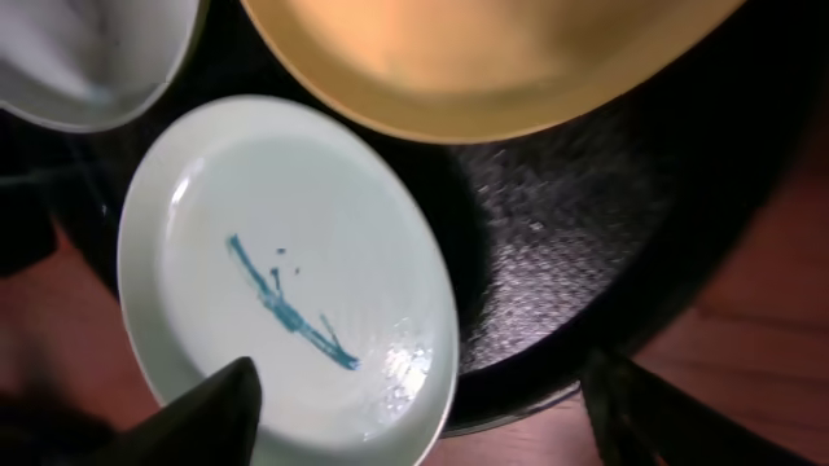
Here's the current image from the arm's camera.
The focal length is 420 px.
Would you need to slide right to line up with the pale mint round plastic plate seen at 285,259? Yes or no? no
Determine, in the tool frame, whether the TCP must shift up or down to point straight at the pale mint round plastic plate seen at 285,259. down
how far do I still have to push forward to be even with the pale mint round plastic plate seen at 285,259 0.100 m
